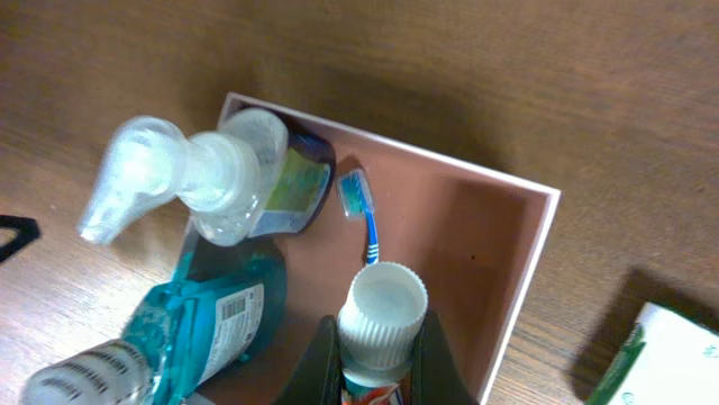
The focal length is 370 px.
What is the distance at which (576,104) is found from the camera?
257mm

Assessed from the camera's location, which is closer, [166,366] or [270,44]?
[166,366]

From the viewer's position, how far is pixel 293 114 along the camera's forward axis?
0.694 ft

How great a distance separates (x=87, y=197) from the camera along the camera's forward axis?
0.37 metres

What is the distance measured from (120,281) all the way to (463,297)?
320 millimetres

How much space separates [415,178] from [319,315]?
13.4 cm

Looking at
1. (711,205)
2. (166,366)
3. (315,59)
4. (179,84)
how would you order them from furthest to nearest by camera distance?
(179,84), (315,59), (711,205), (166,366)

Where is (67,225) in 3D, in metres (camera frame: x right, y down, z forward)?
(-0.297, 0.025, 0.372)

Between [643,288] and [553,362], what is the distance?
0.08 meters

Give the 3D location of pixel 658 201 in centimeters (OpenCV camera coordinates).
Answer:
(20.2, 0.0, 24.1)

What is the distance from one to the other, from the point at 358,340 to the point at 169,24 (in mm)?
386

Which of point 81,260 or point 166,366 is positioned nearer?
point 166,366

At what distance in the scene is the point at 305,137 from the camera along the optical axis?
0.24m

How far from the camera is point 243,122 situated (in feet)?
0.67

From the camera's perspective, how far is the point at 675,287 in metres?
0.24

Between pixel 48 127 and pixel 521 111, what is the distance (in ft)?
1.53

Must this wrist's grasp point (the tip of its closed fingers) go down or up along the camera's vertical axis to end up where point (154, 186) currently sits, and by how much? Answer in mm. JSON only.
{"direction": "up", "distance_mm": 41}

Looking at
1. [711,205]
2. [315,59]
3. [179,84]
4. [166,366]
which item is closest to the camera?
[166,366]

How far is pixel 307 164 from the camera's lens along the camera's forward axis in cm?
23.8

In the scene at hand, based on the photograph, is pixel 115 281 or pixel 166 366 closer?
pixel 166 366

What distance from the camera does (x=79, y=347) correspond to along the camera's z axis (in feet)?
1.19

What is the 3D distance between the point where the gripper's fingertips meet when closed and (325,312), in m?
0.21

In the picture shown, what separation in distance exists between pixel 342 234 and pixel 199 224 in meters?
0.12

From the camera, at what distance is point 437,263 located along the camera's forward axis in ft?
0.90

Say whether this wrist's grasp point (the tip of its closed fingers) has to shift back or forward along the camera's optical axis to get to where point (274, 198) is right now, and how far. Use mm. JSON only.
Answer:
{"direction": "forward", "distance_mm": 119}

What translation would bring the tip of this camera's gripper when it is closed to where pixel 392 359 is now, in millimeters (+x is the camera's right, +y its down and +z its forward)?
(7, -4, -25)

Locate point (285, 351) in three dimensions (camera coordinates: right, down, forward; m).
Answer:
(-0.058, 0.125, 0.302)
